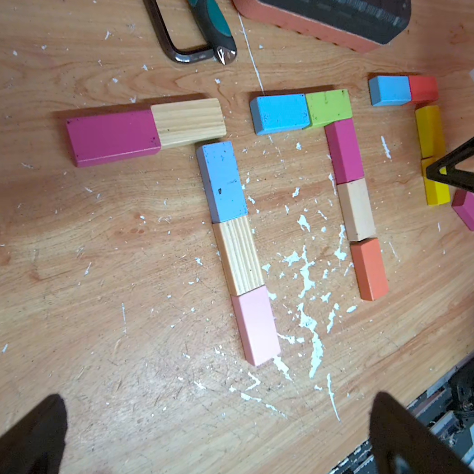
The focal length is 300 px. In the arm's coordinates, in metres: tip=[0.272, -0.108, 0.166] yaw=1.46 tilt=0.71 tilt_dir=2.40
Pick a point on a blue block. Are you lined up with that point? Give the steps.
Blue block: pixel (220, 176)
Spot straight below the gripper: (127, 324)
Error right in the picture ≈ 0.068 m
Error up in the picture ≈ 0.109 m
Picture right, in the arm's axes = (cos(yaw), sin(yaw)) = (cos(1.46), sin(1.46)) = (0.111, 0.994)
Picture up, in the arm's axes = (-sin(yaw), cos(yaw)) = (-0.994, 0.111)
Move = error right × picture right + error up × picture up = 0.068 × (0.111, 0.994) + 0.109 × (-0.994, 0.111) = (-0.101, 0.080) m
Target = tip + move = (0.272, -0.108) + (-0.101, 0.080) = (0.171, -0.028) m
Distance to move = √((-0.101)² + 0.080²) = 0.129 m
Lined up (within 0.02 m)? 0.129 ≥ 0.02, so no
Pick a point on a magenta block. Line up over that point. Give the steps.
Magenta block: pixel (109, 137)
Spot straight below the gripper: (127, 324)
Error right in the picture ≈ -0.019 m
Error up in the picture ≈ 0.125 m
Picture right, in the arm's axes = (cos(yaw), sin(yaw)) = (cos(1.46), sin(1.46)) = (0.111, 0.994)
Picture up, in the arm's axes = (-sin(yaw), cos(yaw)) = (-0.994, 0.111)
Move = error right × picture right + error up × picture up = -0.019 × (0.111, 0.994) + 0.125 × (-0.994, 0.111) = (-0.126, -0.005) m
Target = tip + move = (0.272, -0.108) + (-0.126, -0.005) = (0.146, -0.113) m
Distance to move = √((-0.126)² + (-0.005)²) = 0.126 m
Already lined up (within 0.02 m)? 0.126 ≥ 0.02, so no
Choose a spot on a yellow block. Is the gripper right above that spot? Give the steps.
Yellow block: pixel (428, 118)
Spot straight below the gripper: (127, 324)
Error right in the picture ≈ 0.367 m
Error up in the picture ≈ 0.216 m
Picture right, in the arm's axes = (cos(yaw), sin(yaw)) = (cos(1.46), sin(1.46)) = (0.111, 0.994)
Picture up, in the arm's axes = (-sin(yaw), cos(yaw)) = (-0.994, 0.111)
Move = error right × picture right + error up × picture up = 0.367 × (0.111, 0.994) + 0.216 × (-0.994, 0.111) = (-0.174, 0.389) m
Target = tip + move = (0.272, -0.108) + (-0.174, 0.389) = (0.098, 0.281) m
Distance to move = √((-0.174)² + 0.389²) = 0.426 m
Lined up (within 0.02 m)? 0.426 ≥ 0.02, so no
